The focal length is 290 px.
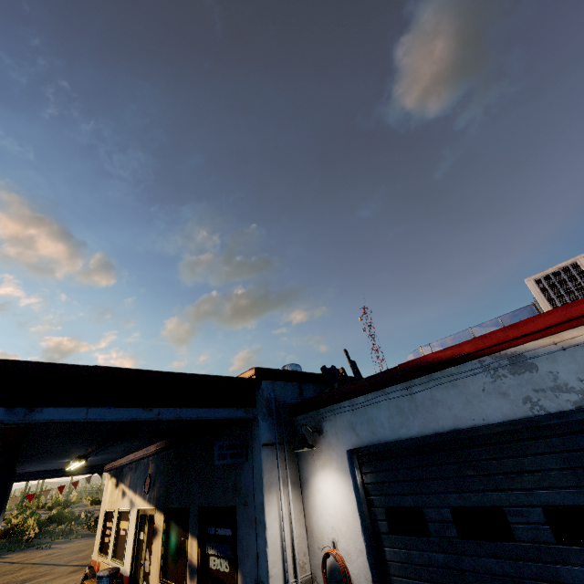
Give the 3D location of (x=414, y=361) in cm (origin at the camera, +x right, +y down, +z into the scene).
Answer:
(193, 110, 459)

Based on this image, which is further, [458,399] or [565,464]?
[458,399]

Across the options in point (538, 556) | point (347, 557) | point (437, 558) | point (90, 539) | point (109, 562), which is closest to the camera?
point (538, 556)

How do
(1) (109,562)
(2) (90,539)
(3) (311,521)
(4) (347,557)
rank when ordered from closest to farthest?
(4) (347,557) → (3) (311,521) → (1) (109,562) → (2) (90,539)

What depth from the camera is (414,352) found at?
6.00 meters

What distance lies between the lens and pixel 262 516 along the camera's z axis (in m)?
5.24

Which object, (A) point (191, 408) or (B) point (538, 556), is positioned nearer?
(B) point (538, 556)

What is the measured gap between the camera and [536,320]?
3.55m

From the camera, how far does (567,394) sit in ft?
10.7

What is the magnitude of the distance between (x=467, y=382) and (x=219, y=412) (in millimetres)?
4225

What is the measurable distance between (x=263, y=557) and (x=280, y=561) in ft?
1.00

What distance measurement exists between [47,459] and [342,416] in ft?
33.9

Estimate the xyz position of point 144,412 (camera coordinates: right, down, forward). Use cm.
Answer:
(-240, 197, 476)

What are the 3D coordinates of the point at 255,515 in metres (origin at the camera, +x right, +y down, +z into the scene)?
(-0.68, 4.10, 5.36)

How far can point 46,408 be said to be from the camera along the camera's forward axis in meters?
4.04

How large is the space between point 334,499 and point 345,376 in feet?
10.5

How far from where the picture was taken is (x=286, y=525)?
206 inches

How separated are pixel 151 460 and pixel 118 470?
4543mm

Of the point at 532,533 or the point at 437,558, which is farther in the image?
the point at 437,558

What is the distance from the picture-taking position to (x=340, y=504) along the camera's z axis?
16.7 feet

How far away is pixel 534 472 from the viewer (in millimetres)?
3432

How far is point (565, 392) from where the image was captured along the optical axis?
3270 mm

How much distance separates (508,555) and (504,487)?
2.30 ft
